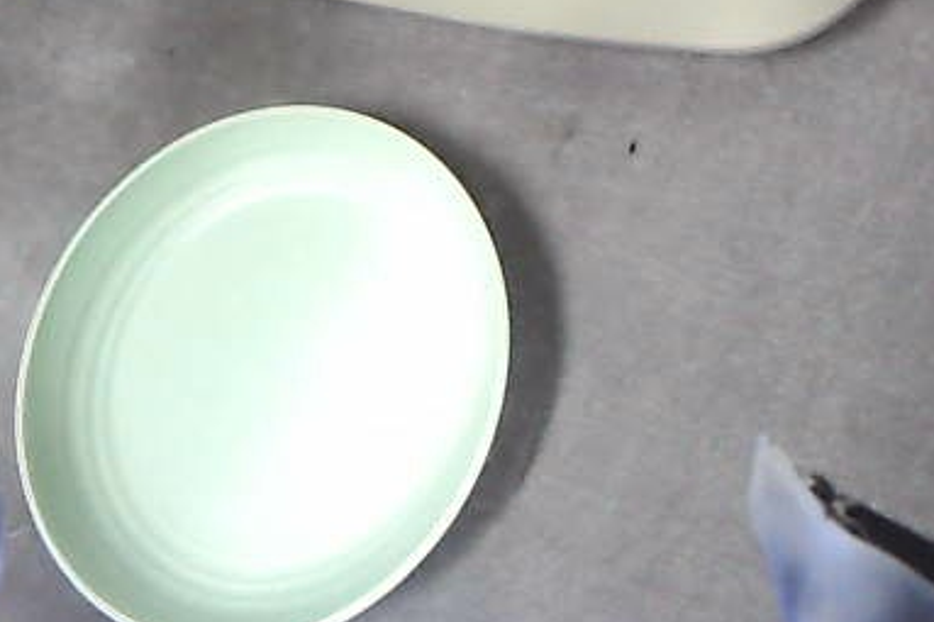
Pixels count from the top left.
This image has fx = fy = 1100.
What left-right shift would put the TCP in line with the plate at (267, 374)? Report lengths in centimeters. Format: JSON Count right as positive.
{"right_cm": -4.5}
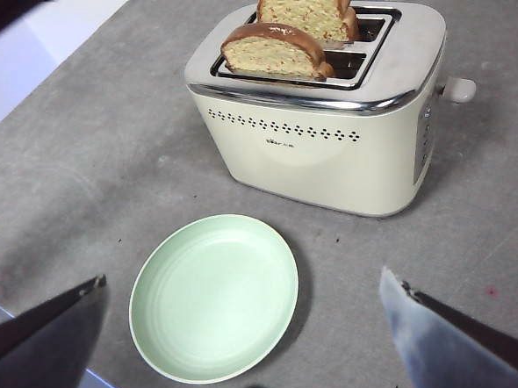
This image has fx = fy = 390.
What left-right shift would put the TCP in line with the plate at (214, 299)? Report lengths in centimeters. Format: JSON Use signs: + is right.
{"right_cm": -3.9}
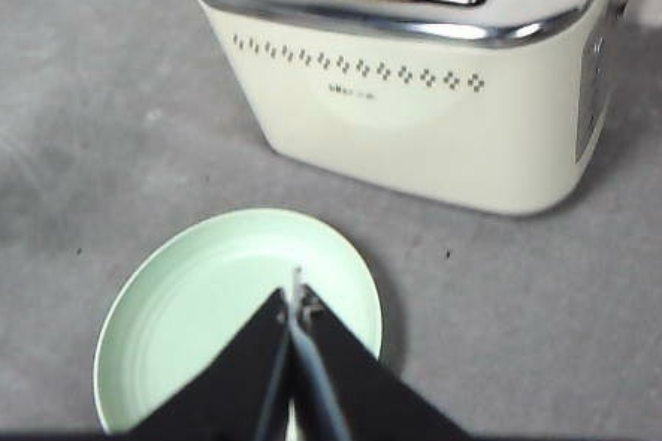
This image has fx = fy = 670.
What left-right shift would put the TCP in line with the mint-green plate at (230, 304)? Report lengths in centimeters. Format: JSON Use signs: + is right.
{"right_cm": -4.5}
